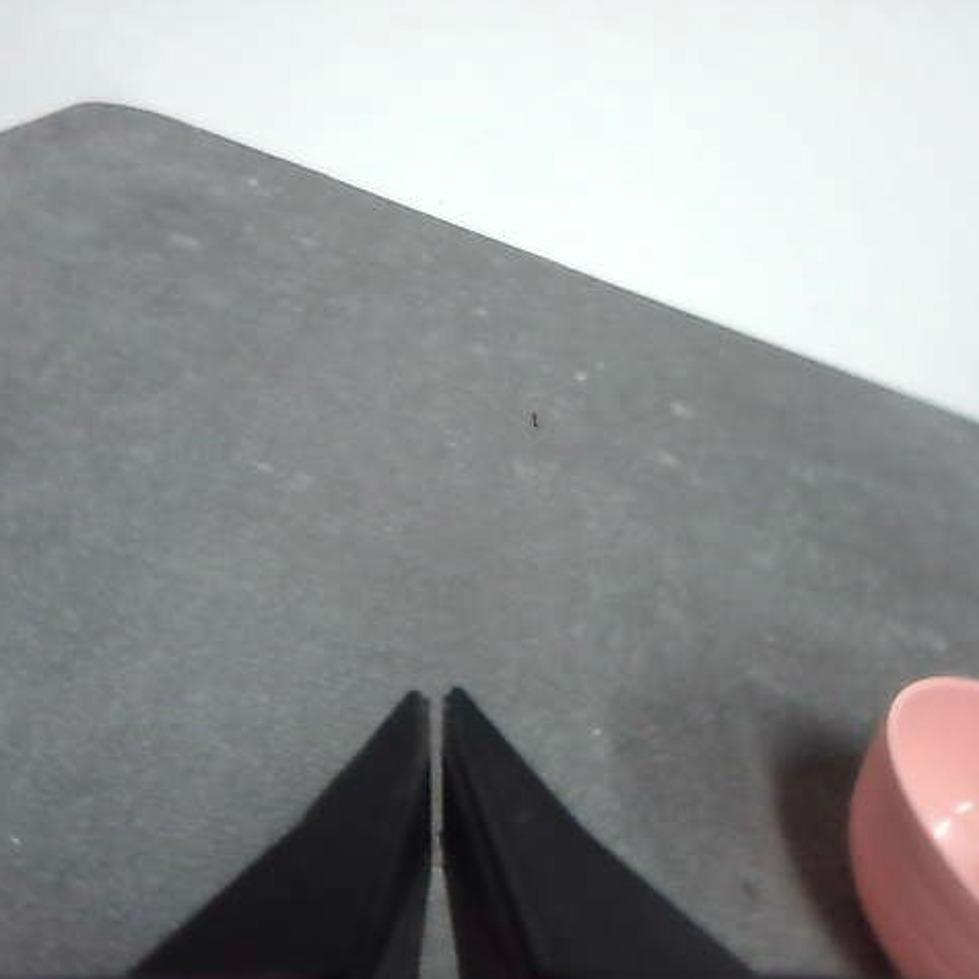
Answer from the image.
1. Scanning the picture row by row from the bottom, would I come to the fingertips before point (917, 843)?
No.
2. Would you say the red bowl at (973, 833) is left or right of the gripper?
Right.
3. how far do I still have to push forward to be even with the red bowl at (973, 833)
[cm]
Approx. 14.5cm.
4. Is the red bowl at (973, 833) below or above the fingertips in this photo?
Below.
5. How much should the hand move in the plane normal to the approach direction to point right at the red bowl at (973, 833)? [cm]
Right 17.4cm, then down 14.1cm.
